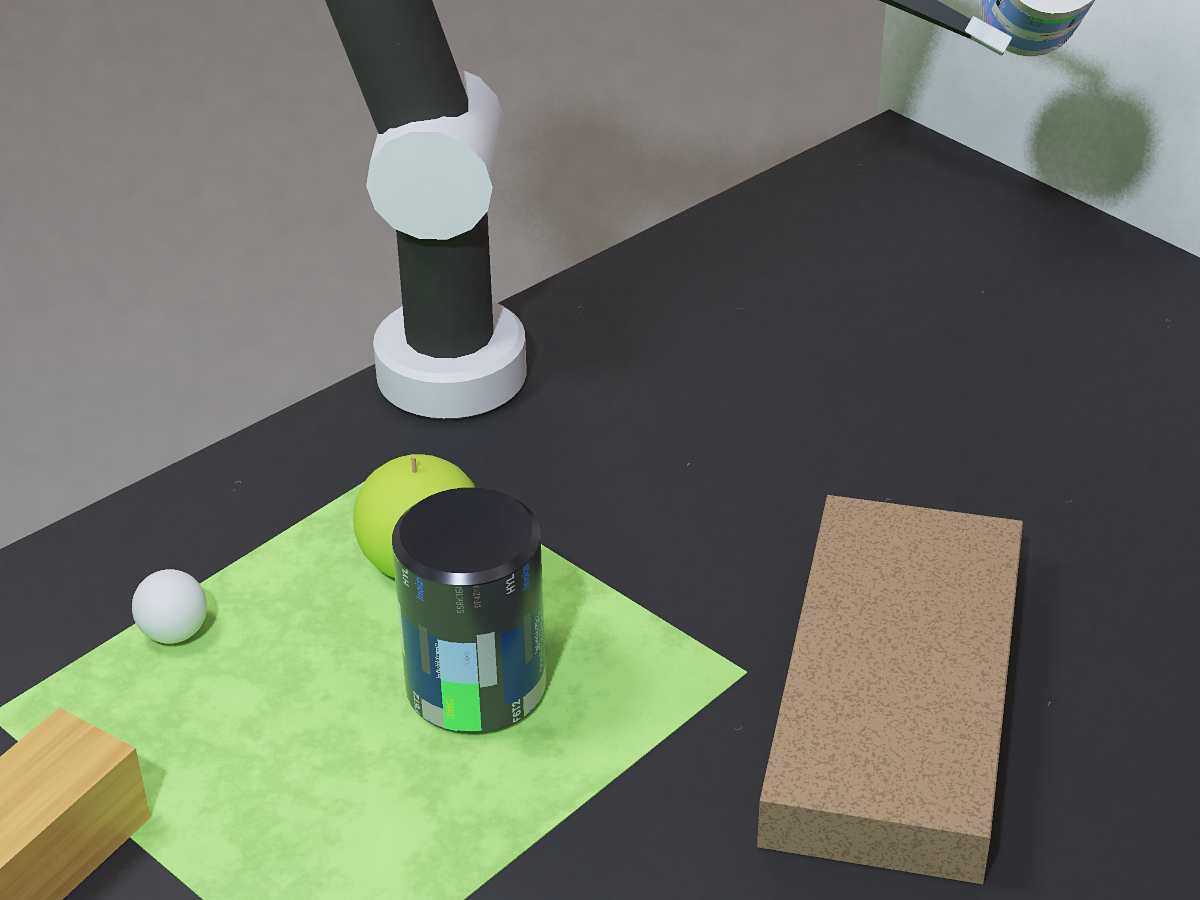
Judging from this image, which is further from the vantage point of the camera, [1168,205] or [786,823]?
[1168,205]

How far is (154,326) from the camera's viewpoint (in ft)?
8.17

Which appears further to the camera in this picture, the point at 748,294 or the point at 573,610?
the point at 748,294

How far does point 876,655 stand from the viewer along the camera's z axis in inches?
41.98

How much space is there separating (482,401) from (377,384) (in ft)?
0.26

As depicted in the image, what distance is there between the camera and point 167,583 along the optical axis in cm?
110.7

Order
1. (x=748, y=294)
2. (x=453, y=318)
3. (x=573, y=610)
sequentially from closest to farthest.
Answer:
(x=573, y=610) < (x=453, y=318) < (x=748, y=294)

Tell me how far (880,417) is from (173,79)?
193.8 centimetres

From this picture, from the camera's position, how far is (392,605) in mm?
1150

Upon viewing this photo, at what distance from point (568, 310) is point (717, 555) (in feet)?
0.86

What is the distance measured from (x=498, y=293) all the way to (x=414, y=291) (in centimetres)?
129.0

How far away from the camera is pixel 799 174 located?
4.960 ft

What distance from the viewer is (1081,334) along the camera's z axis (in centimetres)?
134.9

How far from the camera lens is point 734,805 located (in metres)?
1.03

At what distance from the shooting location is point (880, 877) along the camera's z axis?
1.00 meters

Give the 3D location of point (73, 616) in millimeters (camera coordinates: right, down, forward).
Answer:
(-291, 92, 1147)

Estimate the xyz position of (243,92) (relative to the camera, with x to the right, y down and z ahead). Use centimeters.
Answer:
(-50.5, -50.7, 294.6)
